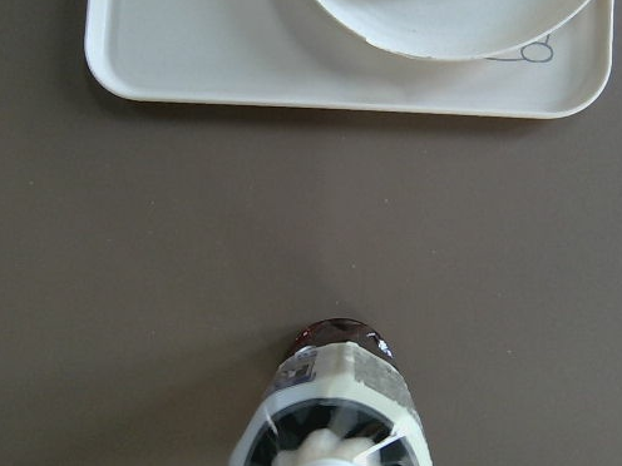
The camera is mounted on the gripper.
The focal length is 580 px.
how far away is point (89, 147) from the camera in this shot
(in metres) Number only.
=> 0.357
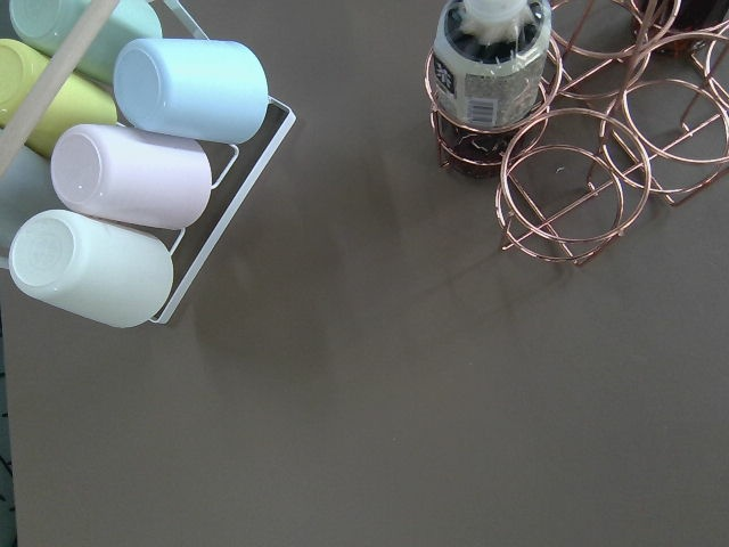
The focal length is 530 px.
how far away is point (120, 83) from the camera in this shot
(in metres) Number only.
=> 0.351
